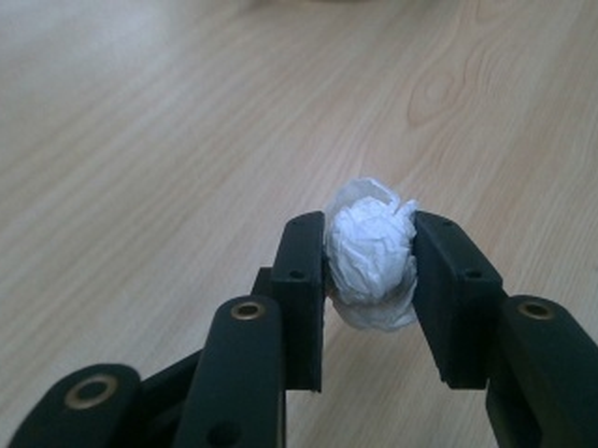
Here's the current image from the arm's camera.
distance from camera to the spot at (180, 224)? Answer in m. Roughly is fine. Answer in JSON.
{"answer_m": 0.17}
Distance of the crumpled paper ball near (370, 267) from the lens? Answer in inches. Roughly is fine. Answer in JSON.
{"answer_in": 4}
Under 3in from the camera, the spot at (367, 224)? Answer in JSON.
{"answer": false}
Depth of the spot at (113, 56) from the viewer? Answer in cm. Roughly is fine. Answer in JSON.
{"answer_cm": 22}
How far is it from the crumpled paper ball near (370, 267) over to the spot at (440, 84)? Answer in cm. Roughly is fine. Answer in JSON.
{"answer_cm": 16}
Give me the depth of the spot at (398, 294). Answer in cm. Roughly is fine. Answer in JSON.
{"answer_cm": 10}
